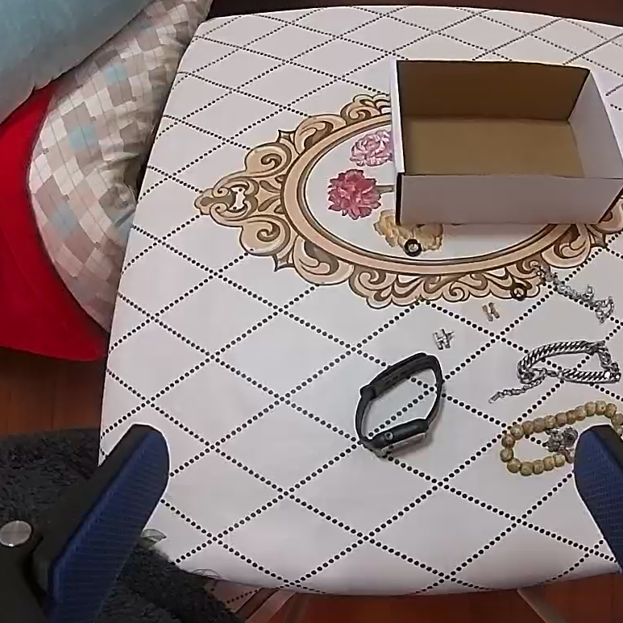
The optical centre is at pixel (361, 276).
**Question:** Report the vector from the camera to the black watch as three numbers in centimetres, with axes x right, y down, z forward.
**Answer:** [1.0, 9.7, 29.8]

